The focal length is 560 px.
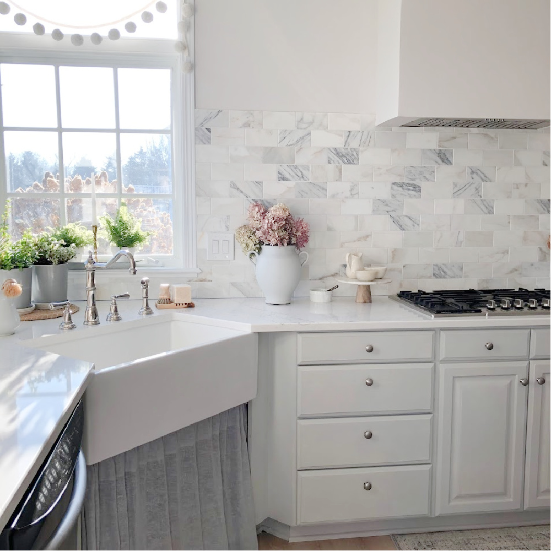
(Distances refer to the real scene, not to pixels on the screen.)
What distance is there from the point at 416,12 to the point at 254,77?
0.77 meters

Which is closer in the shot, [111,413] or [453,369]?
[111,413]

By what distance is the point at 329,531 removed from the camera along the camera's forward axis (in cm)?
230

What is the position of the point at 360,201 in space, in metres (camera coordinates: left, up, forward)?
(-0.42, 0.37, 2.77)

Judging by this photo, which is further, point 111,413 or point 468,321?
point 468,321

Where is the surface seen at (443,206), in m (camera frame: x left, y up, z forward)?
(-0.85, 0.35, 2.82)

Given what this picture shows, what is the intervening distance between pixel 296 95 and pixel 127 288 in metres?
1.22

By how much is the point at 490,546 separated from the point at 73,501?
72.9 inches

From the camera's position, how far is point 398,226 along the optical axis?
110 inches

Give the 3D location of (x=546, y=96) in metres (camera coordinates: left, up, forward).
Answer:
(-1.19, 0.79, 2.46)

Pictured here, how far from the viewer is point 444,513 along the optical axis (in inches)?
90.4

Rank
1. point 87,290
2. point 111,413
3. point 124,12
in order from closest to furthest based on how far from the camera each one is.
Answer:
point 111,413, point 87,290, point 124,12

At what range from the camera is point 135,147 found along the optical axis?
2701 millimetres

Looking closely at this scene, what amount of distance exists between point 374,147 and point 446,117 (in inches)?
16.4

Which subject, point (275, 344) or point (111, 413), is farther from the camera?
point (275, 344)

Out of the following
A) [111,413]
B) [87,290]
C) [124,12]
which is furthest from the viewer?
[124,12]

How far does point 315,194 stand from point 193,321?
2.93 feet

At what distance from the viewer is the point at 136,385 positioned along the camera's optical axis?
1669mm

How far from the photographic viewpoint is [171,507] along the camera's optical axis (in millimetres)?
1853

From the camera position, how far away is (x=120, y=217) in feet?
8.66

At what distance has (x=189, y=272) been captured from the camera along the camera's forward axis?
2.69 meters

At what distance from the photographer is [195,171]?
265cm

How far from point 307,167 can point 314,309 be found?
73 cm
